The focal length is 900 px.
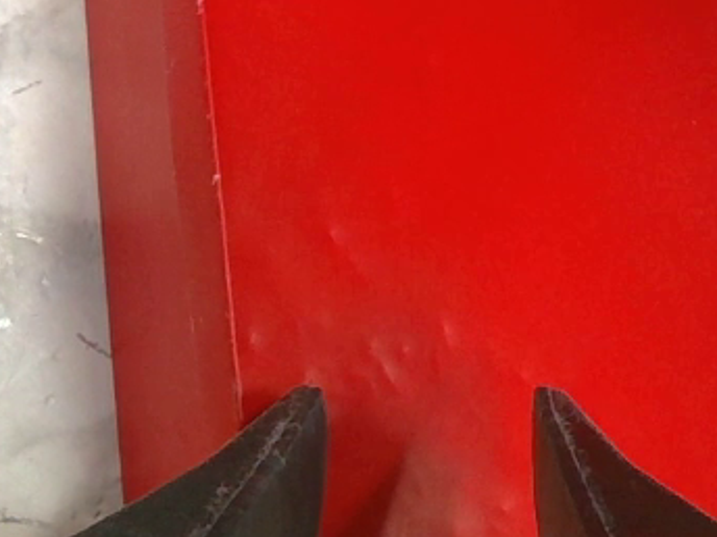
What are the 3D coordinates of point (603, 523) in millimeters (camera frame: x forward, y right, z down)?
(86, 24, 25)

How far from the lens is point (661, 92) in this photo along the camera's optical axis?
214mm

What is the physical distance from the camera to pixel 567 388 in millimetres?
182

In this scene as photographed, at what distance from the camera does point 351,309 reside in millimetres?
162

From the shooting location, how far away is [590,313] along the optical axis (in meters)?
0.190

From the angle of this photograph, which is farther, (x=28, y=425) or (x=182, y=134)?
(x=28, y=425)

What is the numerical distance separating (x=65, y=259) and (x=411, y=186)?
82 millimetres

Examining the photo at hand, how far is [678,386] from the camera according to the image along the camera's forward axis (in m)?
0.198

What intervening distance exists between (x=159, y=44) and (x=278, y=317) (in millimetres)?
60

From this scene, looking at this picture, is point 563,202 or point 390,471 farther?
point 563,202

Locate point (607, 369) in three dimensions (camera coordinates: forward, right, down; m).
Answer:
(0.189, 0.054, 0.022)

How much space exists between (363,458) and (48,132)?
109 millimetres

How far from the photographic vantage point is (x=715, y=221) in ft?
0.708

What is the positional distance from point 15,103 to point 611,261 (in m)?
0.136

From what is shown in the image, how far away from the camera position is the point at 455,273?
175 millimetres

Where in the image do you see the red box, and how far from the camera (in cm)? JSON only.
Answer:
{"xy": [495, 96], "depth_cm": 18.8}

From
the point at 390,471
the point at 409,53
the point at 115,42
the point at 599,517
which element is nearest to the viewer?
the point at 599,517

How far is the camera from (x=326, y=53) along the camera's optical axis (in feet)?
0.563
